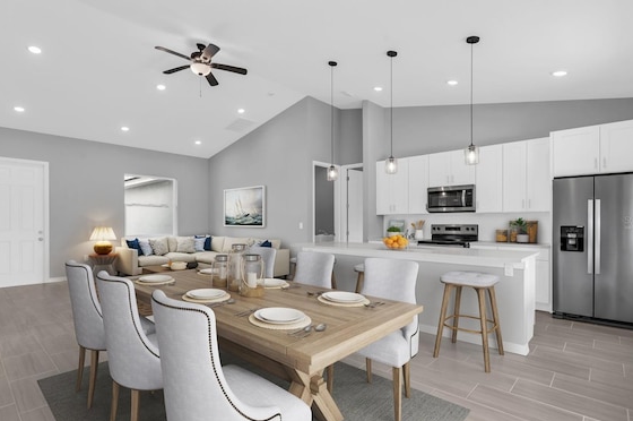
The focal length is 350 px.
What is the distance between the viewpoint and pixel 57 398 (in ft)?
7.22

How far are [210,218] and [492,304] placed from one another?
686 cm

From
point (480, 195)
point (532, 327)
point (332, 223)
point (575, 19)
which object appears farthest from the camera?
point (332, 223)

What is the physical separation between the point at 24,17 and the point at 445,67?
4555 millimetres

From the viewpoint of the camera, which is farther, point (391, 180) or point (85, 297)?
point (391, 180)

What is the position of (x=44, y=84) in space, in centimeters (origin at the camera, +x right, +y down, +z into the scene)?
(-379, -175, 481)

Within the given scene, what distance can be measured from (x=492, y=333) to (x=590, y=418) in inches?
43.2

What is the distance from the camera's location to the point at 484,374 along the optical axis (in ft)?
8.73

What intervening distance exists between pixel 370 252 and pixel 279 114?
4.21m

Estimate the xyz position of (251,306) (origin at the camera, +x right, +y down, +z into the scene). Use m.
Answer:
(-0.36, 0.52, 1.89)

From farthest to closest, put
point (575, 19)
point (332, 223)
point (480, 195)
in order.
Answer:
point (332, 223) → point (480, 195) → point (575, 19)

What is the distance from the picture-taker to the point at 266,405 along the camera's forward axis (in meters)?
1.35

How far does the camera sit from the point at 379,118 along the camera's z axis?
6.28 m

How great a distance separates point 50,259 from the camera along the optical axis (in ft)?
20.0

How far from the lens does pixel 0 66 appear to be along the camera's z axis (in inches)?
169

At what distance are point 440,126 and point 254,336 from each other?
206 inches

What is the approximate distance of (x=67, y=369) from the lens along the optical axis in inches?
105

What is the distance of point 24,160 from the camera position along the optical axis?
19.3ft

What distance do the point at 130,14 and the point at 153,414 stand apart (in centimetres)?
383

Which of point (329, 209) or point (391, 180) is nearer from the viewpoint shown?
point (391, 180)

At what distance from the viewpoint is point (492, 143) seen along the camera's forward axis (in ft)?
17.3

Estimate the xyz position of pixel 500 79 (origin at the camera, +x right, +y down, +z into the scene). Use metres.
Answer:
(2.17, -1.54, 4.29)
